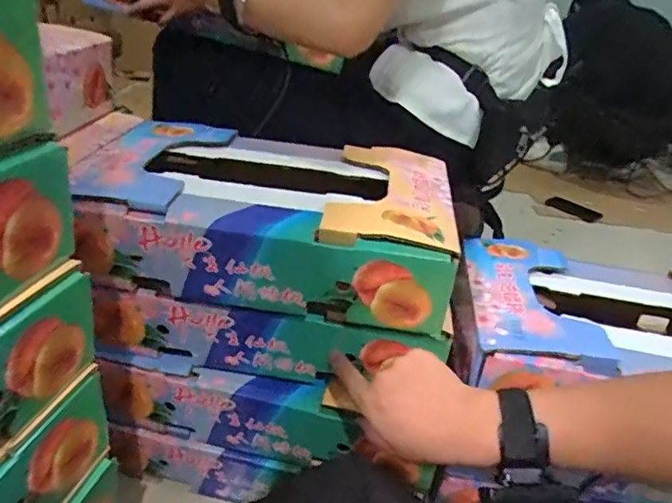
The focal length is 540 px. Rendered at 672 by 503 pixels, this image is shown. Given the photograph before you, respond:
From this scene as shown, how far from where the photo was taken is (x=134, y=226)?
0.494 meters

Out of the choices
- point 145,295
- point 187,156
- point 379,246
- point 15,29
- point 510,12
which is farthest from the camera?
point 510,12

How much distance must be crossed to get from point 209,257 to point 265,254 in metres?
0.055

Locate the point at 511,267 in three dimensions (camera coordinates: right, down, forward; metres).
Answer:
(0.221, 0.021, 0.679)

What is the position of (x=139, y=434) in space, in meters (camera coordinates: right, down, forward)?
(-0.231, 0.215, 0.635)

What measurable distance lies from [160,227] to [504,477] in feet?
1.185

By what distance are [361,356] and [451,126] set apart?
0.392 metres

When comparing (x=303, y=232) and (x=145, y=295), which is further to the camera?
(x=145, y=295)

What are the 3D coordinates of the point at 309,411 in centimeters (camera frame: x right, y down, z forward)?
(-2.8, 17.1, 57.4)

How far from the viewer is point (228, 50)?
866 mm

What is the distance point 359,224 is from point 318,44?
337 mm

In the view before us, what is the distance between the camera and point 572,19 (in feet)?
3.289

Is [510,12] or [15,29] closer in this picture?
[15,29]

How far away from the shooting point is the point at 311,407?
0.576m

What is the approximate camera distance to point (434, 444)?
0.438 m

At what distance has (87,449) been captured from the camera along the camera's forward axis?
44.4 cm

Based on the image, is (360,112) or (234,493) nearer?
(234,493)

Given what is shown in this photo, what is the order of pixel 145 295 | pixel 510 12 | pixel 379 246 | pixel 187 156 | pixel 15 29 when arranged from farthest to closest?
pixel 510 12 → pixel 187 156 → pixel 145 295 → pixel 379 246 → pixel 15 29

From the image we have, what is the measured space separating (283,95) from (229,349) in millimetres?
478

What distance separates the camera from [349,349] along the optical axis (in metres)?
0.558

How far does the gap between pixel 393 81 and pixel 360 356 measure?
0.414 meters

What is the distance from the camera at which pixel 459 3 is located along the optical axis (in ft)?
2.582

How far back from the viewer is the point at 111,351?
0.585 meters
